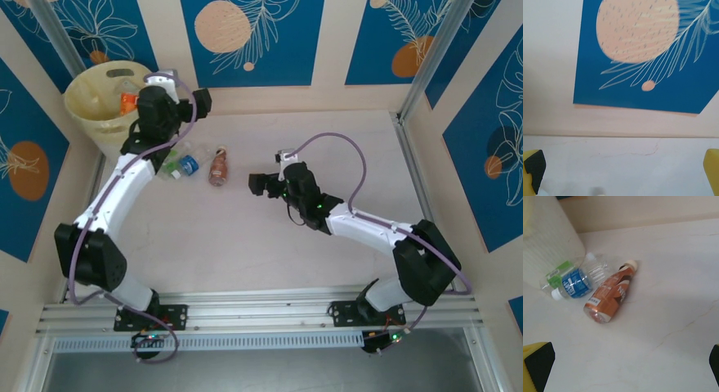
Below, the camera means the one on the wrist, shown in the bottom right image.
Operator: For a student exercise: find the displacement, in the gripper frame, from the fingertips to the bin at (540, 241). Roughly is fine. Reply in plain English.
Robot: 217 millimetres to the left, 14 millimetres up and 325 millimetres forward from the fingertips.
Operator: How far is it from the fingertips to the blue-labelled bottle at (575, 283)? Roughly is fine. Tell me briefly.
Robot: 305 millimetres from the fingertips.
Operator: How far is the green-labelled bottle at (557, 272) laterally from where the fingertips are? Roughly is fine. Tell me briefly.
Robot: Close to 191 millimetres to the left.
